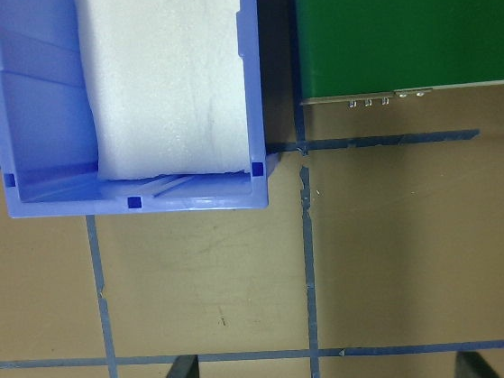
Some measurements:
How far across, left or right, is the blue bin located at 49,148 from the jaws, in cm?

left by 22.0 cm

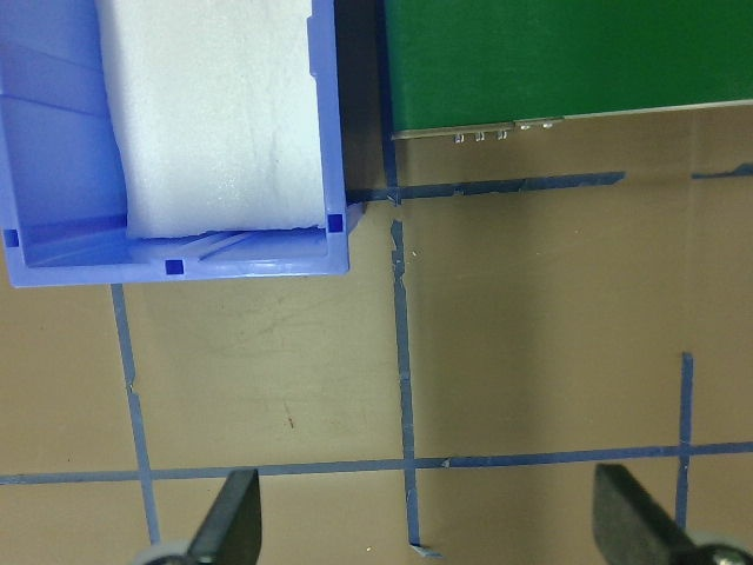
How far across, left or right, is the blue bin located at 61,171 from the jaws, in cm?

left by 22.0 cm

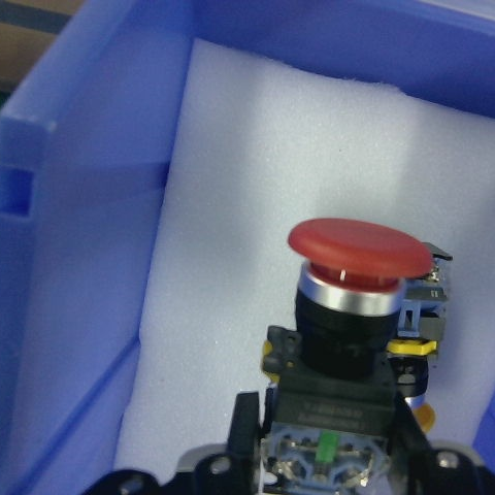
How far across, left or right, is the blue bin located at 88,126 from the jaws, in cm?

left by 6.1 cm

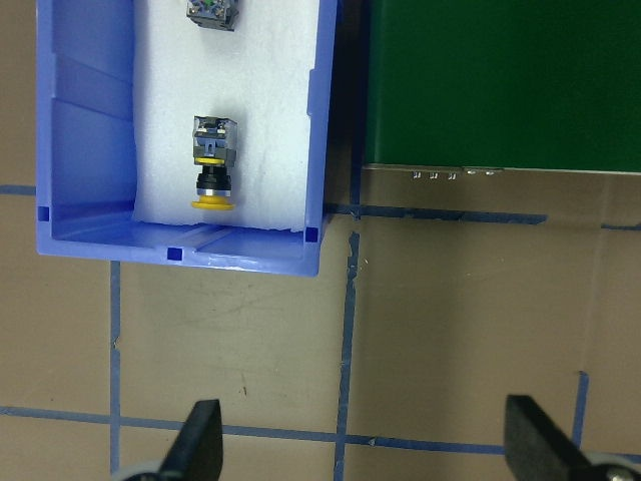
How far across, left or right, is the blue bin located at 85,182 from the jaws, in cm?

left by 20.0 cm

